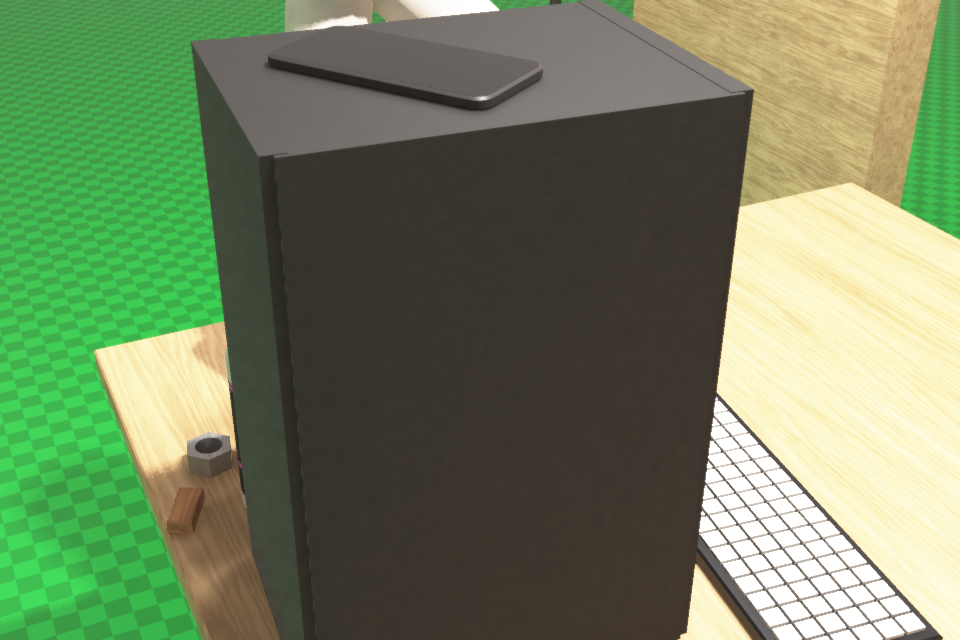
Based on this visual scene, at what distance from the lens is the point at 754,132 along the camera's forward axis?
2.262 m

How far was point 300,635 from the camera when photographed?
31.13 inches

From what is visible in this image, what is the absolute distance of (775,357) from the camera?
1.264m

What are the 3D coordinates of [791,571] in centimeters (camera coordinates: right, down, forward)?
(24.8, 20.0, 95.2)

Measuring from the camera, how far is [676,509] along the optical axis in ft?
2.759

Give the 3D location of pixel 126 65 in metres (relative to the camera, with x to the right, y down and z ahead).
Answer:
(-1.184, -0.852, 4.001)

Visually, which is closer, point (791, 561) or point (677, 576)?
point (677, 576)

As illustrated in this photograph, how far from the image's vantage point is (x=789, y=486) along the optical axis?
1.046 metres

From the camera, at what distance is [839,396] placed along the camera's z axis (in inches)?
47.24

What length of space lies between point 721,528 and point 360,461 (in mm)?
402

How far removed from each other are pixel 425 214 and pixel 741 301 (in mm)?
787

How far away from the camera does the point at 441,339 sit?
27.49 inches

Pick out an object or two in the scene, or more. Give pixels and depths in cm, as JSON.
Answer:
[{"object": "nut", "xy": [209, 454], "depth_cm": 107.8}, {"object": "phone", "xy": [408, 67], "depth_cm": 70.7}]

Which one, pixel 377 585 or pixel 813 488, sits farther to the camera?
pixel 813 488

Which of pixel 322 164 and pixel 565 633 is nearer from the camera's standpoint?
pixel 322 164

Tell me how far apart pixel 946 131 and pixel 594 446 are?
10.106 feet

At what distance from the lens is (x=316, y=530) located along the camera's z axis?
73.2cm

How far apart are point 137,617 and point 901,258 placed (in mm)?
1190
